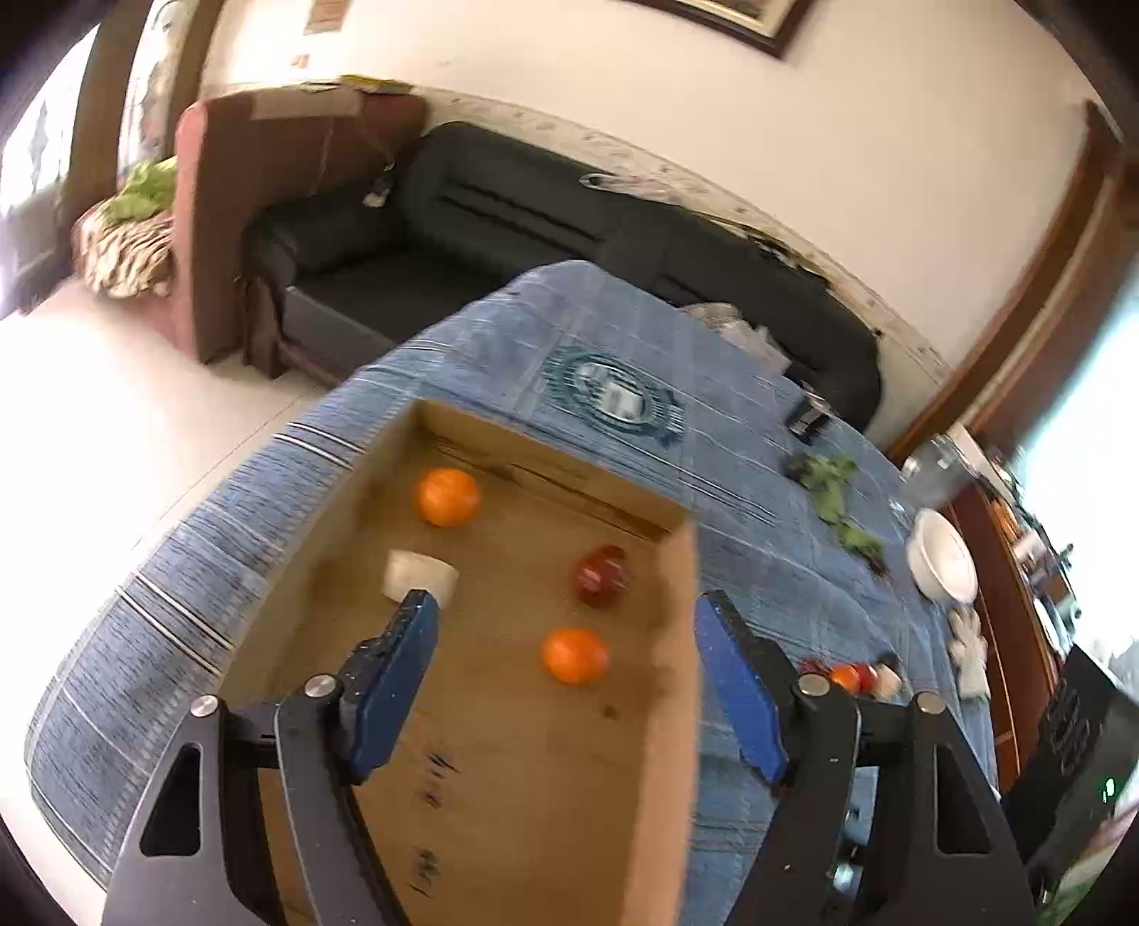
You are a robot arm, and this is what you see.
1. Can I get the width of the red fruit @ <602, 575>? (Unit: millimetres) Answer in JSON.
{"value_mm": 30}
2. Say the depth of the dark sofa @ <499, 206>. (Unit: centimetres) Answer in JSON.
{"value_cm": 121.0}
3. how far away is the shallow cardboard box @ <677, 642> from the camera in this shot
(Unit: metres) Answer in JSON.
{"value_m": 0.240}
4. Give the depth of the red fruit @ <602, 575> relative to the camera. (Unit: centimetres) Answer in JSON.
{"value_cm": 24.6}
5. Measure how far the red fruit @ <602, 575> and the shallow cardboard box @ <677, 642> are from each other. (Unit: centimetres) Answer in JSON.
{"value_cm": 6.0}
